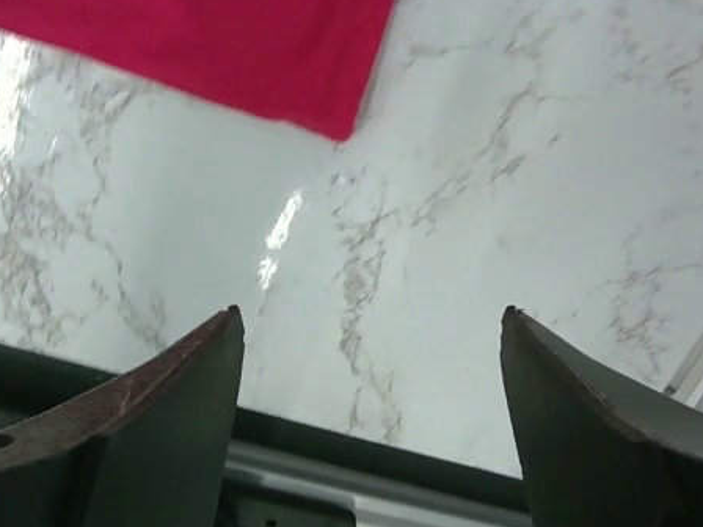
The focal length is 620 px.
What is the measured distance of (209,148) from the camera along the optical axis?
0.271 meters

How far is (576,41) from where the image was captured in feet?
0.850

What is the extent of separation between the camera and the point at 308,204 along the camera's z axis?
0.285 meters

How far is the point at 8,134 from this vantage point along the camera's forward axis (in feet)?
0.864

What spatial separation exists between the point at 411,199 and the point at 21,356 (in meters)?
0.209

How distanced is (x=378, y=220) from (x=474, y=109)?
6.7cm

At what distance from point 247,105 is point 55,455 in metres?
0.210

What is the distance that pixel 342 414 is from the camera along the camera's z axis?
0.338 m

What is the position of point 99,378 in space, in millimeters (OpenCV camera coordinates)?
(-129, 59, 321)

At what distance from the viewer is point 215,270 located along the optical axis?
297mm

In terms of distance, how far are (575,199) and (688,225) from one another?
63mm

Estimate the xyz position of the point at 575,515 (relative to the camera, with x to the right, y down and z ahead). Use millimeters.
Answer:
(35, 40, 96)

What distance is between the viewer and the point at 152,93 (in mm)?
260

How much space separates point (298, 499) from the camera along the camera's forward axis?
1.180 ft

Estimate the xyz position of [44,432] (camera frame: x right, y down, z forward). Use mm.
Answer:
(-40, 22, 83)

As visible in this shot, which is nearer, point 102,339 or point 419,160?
point 419,160

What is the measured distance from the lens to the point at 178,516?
0.105m

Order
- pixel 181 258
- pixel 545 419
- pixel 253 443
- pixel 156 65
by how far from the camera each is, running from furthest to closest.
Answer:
pixel 253 443
pixel 181 258
pixel 156 65
pixel 545 419

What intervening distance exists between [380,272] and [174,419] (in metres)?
0.205

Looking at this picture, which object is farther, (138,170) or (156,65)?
(138,170)

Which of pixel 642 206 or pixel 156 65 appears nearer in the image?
pixel 156 65

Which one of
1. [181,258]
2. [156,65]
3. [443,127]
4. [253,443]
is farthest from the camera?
[253,443]

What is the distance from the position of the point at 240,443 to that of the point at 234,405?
0.688 ft
